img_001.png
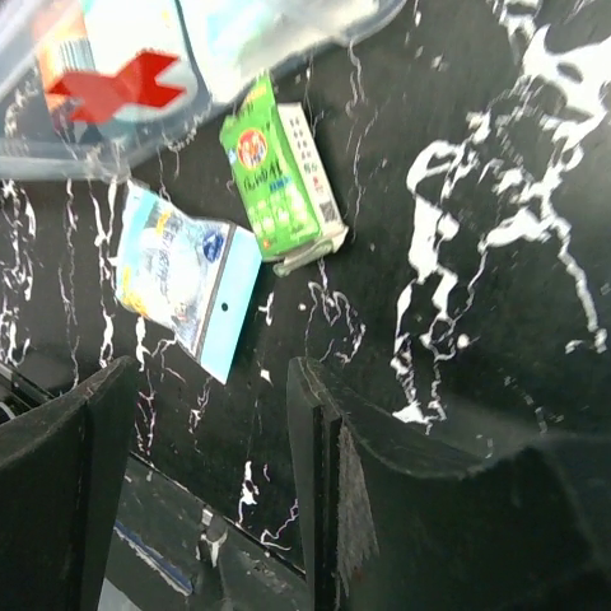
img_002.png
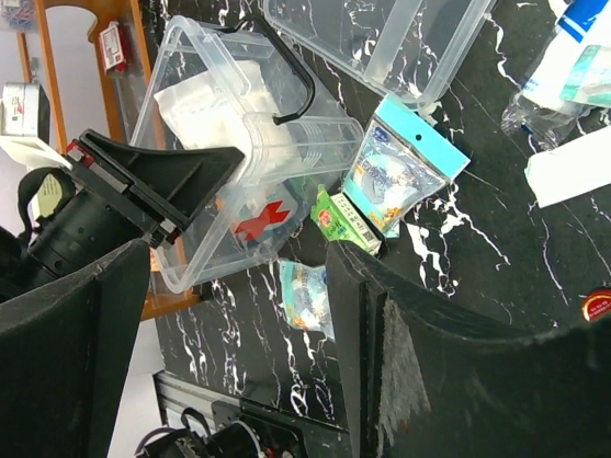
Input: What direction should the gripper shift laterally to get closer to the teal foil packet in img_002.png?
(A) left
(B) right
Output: (B)
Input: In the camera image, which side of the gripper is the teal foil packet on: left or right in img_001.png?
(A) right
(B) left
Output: (B)
